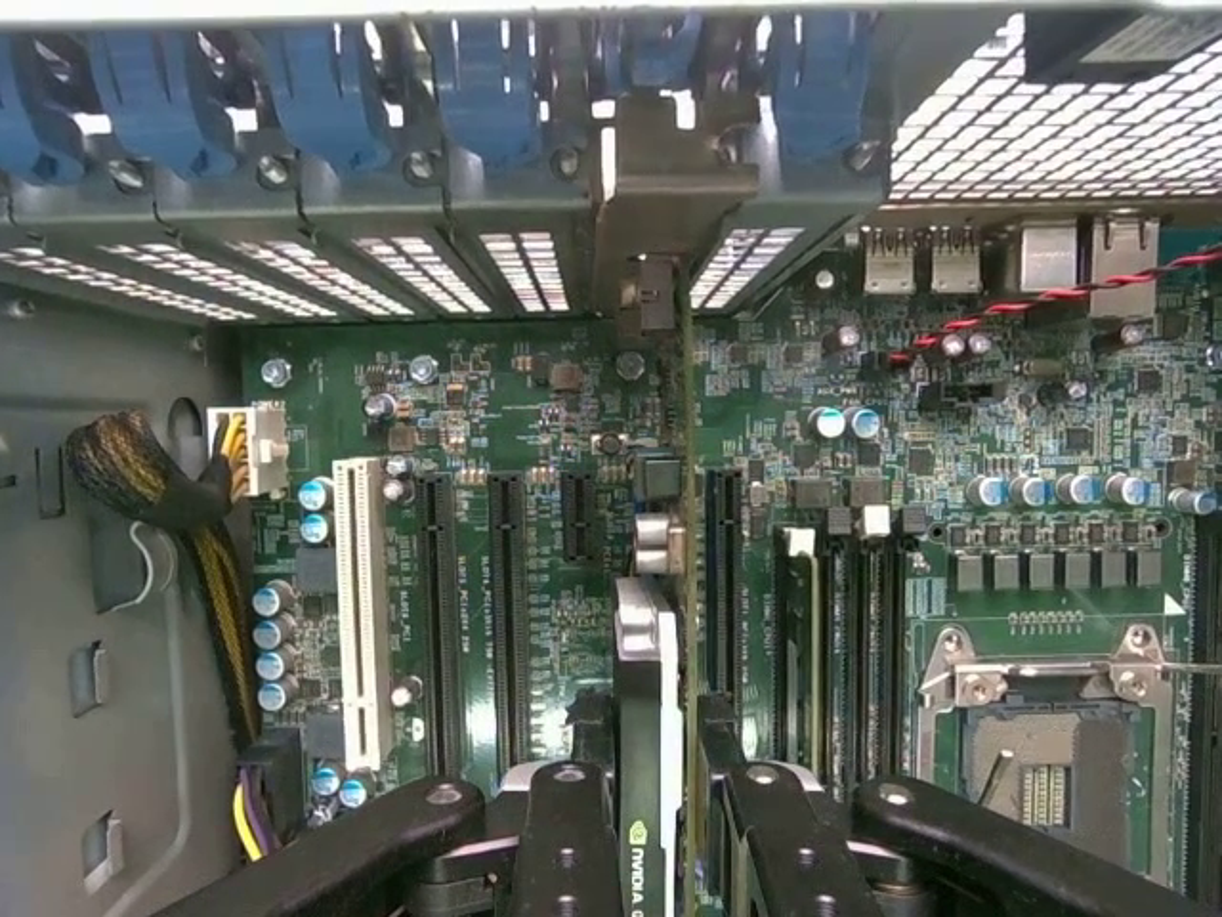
If the arm is centered on the white connector and needs to be centered on the square processor socket, does it move left or right in the camera view? Answer: right
Seen from the camera, does reaching the long black connectors from its right put the hand between the square processor socket and the long black connectors? Answer: yes
In the camera's view, which way would the long black connectors need to slide to line up with the memory sockets: left or right? Answer: right
Scanning the photo from top to bottom, do you reach the square processor socket after the long black connectors? Answer: yes
If the arm swaps the places of the memory sockets and the white connector, which way does the memory sockets travel in the image, left or right? Answer: left
